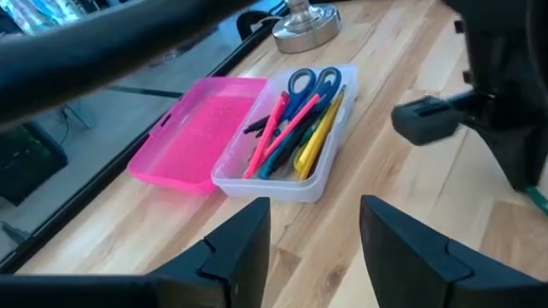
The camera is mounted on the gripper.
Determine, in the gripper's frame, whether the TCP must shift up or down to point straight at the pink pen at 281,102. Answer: Move down.
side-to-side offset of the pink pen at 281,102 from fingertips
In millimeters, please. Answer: That's 17 millimeters to the left.
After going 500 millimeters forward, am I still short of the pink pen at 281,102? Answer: No.
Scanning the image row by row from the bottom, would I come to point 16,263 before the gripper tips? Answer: Yes.
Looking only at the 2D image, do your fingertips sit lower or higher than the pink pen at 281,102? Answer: In the 2D image, the fingertips appear lower than the pink pen at 281,102.
